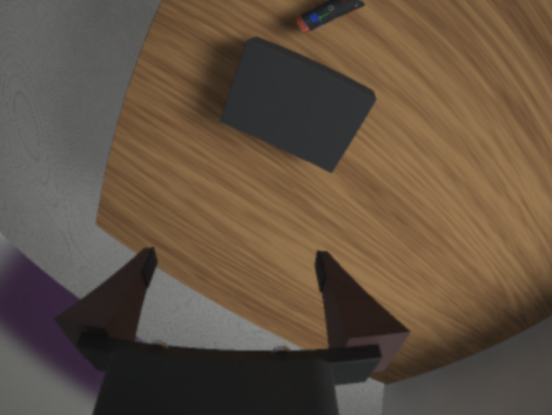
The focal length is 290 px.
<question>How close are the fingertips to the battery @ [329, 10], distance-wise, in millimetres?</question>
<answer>249 millimetres</answer>
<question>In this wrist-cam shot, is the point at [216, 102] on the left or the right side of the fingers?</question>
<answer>left</answer>
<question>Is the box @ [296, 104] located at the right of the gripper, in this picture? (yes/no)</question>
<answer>yes</answer>
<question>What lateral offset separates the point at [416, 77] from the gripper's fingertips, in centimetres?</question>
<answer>right by 18.2 centimetres</answer>
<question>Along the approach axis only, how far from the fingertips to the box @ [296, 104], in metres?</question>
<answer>0.205 metres</answer>
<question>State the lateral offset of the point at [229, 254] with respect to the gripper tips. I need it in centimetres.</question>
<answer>left by 4.3 centimetres</answer>
